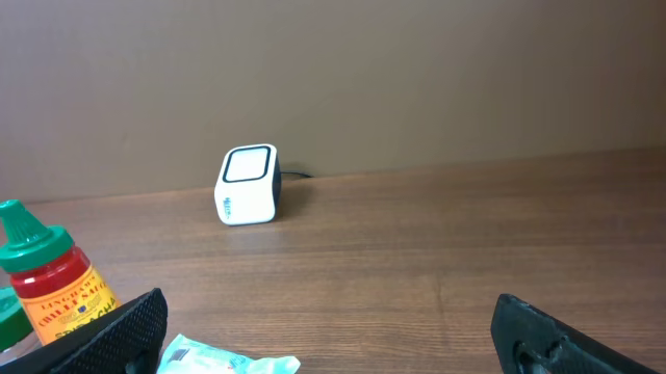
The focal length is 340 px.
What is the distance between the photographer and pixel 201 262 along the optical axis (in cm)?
44.6

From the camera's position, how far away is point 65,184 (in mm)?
706

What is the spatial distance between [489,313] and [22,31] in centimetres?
81.8

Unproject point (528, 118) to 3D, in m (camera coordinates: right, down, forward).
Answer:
(0.336, -0.113, 0.568)

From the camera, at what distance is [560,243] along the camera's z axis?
38.3 cm

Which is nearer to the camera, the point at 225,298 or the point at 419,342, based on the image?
the point at 419,342

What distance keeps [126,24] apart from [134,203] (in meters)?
0.32

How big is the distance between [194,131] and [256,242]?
0.933 feet

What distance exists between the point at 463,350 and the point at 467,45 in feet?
1.47

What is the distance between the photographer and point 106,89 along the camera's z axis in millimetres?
607

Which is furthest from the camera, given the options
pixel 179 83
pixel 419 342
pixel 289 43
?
pixel 179 83

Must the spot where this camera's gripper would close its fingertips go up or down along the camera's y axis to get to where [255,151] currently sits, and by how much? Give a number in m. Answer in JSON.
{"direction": "up", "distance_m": 0.092}

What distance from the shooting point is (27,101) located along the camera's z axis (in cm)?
63.0

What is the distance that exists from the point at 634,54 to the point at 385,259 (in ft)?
1.65

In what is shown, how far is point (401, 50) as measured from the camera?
537 millimetres

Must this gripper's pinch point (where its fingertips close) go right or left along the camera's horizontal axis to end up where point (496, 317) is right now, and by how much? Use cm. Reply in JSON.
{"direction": "right", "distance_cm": 4.6}

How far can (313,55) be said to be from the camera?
0.55 metres

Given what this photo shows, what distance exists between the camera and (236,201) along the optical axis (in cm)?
50.1

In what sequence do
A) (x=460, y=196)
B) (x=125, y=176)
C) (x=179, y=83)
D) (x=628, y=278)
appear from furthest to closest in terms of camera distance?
(x=125, y=176)
(x=179, y=83)
(x=460, y=196)
(x=628, y=278)

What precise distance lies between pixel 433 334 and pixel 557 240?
20.7 cm

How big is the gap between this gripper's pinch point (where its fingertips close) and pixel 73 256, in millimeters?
236

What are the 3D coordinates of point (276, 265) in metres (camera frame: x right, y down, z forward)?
(-0.066, 0.099, 0.418)

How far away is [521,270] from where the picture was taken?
354 millimetres

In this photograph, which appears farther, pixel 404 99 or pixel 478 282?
pixel 404 99

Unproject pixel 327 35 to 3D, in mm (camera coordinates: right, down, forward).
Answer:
(-4, -239, 537)

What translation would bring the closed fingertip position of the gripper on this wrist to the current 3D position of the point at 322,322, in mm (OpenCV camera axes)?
(-7, 99, 233)

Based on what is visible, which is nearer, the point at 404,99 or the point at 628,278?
the point at 628,278
